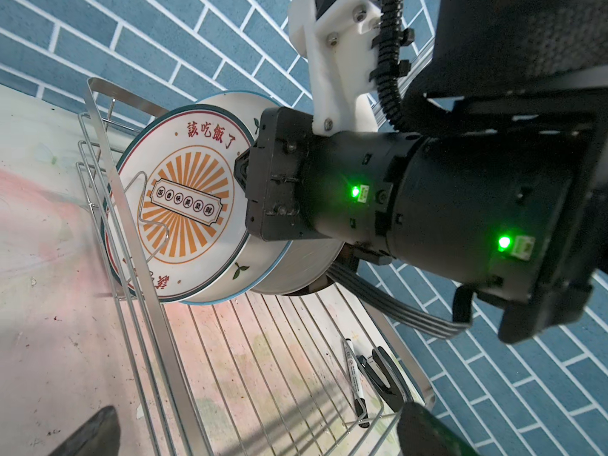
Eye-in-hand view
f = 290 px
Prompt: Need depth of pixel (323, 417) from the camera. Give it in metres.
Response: ~0.353 metres

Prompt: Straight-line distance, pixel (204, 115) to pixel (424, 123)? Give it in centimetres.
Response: ~22.3 centimetres

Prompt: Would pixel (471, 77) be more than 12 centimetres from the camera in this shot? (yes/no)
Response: no

